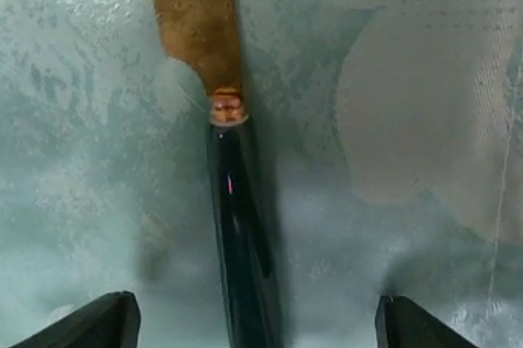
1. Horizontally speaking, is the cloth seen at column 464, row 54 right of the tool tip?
yep
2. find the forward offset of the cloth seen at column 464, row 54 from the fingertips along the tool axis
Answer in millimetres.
17 millimetres
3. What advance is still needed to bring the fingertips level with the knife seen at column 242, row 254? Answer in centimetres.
0.5 centimetres
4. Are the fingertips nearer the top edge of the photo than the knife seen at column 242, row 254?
nope
